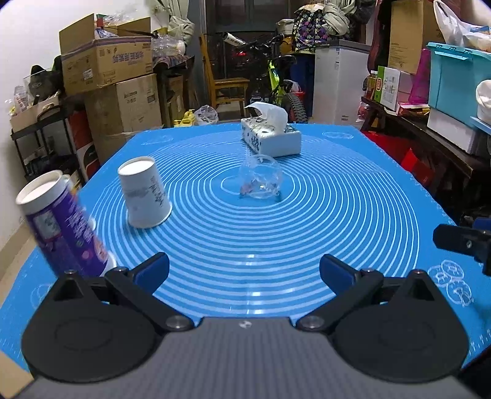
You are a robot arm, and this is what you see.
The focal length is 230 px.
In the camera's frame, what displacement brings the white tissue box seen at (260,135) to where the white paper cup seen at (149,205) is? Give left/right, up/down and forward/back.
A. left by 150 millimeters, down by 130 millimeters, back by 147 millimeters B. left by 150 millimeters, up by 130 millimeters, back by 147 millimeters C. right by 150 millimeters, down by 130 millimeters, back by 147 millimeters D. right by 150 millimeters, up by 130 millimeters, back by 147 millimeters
A.

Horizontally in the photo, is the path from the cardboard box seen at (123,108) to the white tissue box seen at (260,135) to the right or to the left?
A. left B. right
B.

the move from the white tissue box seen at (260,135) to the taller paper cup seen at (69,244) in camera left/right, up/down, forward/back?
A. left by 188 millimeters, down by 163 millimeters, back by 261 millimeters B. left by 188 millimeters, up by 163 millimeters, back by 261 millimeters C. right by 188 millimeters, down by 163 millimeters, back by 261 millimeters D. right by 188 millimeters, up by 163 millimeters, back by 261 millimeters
A.

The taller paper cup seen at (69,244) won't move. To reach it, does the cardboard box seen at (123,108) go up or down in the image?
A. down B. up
A.

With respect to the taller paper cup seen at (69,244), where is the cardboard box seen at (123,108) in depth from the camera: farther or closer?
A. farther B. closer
A.

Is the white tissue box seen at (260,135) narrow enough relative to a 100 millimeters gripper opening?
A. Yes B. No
A.

